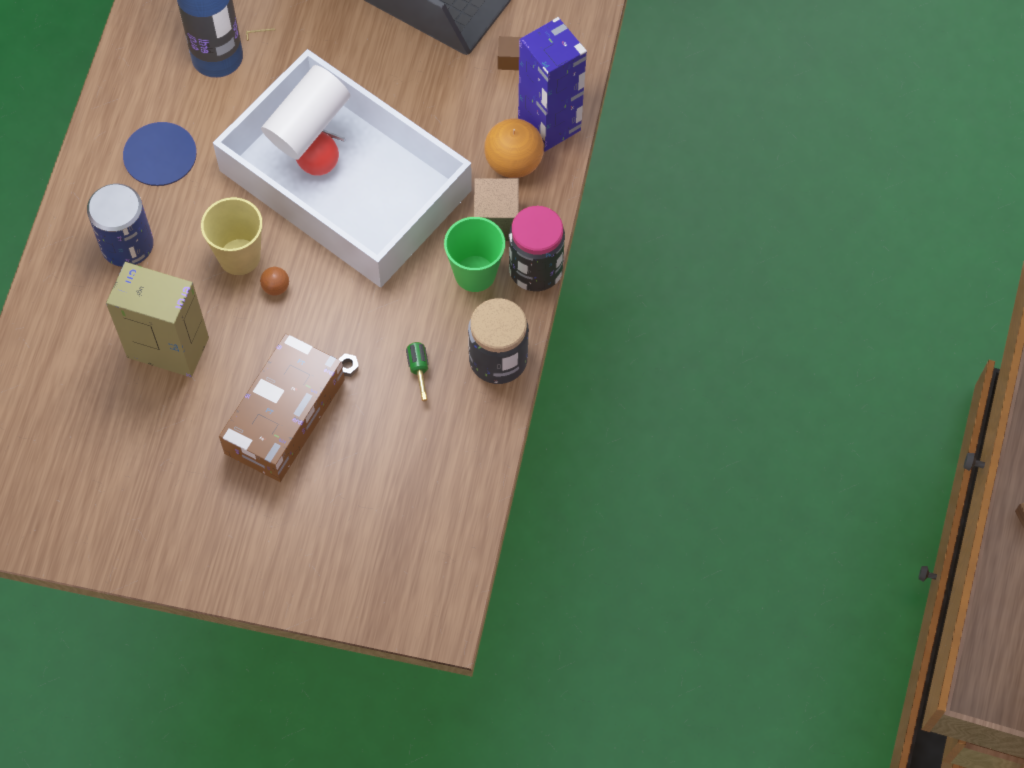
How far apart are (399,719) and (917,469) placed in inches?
40.25

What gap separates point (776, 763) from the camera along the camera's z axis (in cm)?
329.3

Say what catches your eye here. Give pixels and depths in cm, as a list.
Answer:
- cup (234,234): 274.5 cm

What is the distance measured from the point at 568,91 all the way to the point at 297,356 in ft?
1.73

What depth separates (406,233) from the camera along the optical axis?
105.74 inches

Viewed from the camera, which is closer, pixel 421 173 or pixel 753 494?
pixel 421 173

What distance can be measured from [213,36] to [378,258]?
41.8 centimetres

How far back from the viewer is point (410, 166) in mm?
2809

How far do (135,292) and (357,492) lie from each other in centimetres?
38.9

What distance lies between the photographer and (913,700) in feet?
10.56

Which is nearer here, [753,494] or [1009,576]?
[1009,576]

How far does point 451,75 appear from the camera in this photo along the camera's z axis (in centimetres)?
287.8

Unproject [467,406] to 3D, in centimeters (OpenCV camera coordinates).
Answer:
(-6.0, 3.0, 265.5)

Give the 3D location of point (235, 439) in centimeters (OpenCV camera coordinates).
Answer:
(-36.0, 7.2, 256.6)

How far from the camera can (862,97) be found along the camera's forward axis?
151.49 inches

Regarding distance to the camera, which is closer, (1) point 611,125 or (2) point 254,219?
(2) point 254,219

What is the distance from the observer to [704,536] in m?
3.46

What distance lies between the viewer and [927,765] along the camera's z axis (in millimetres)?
3284
